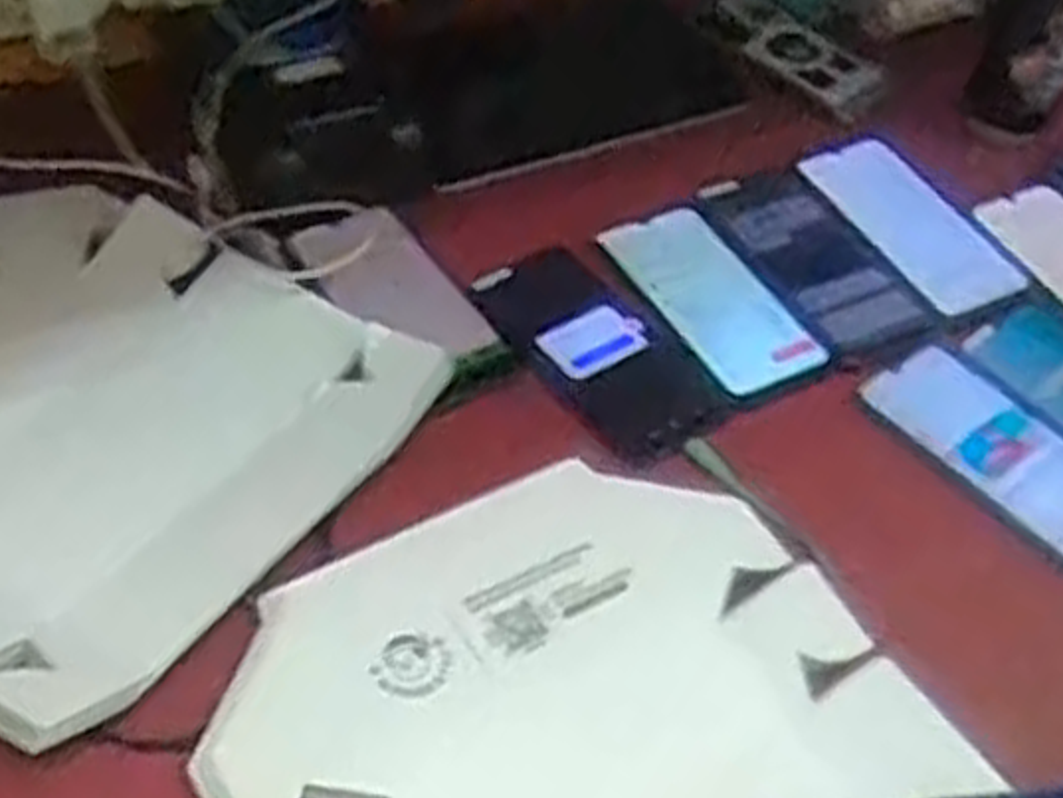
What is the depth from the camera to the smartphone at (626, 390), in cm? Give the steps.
Edge pixels: (513, 263), (688, 439)
True span parallel to the image plane ≈ 14.3 cm
Span in pixels = sqrt((688 - 513)^2 + (439 - 263)^2) = 248 px
Focal length ≈ 1450 px
Distance from the camera = focal length * true span / span in pixels = 1450 * 14.3 / 248 = 83.6 cm
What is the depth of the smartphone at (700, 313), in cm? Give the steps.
Edge pixels: (635, 222), (788, 383)
True span parallel to the image plane ≈ 13.4 cm
Span in pixels = sqrt((788 - 635)^2 + (383 - 222)^2) = 222 px
Distance from the camera = focal length * true span / span in pixels = 1450 * 13.4 / 222 = 87.5 cm
